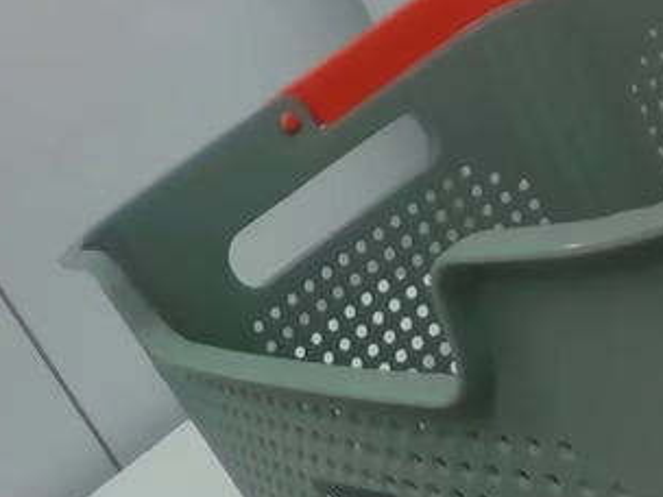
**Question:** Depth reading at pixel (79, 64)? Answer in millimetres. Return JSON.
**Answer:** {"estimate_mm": 886}

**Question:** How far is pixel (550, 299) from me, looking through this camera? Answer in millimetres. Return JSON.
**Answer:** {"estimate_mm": 250}

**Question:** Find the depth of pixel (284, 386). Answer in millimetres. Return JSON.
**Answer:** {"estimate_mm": 356}

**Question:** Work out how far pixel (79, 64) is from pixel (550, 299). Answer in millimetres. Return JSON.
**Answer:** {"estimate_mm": 682}

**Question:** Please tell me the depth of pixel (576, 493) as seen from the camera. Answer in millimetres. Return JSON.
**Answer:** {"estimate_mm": 288}

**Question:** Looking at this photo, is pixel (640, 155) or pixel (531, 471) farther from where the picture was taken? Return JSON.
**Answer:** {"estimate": "pixel (640, 155)"}

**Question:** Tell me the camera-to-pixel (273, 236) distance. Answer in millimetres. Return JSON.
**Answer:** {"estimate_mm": 948}

